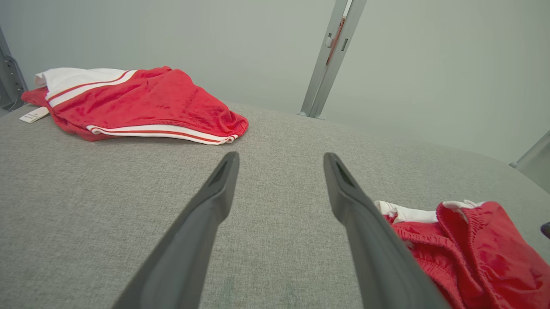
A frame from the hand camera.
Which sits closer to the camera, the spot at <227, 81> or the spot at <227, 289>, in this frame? The spot at <227, 289>
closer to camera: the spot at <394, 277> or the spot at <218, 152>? The spot at <394, 277>
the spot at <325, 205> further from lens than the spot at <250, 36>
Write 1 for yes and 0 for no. 0
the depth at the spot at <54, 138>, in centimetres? About 23.7cm
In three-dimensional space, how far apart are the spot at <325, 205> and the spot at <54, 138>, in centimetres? About 33.0cm
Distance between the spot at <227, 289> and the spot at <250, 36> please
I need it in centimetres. About 62.7cm
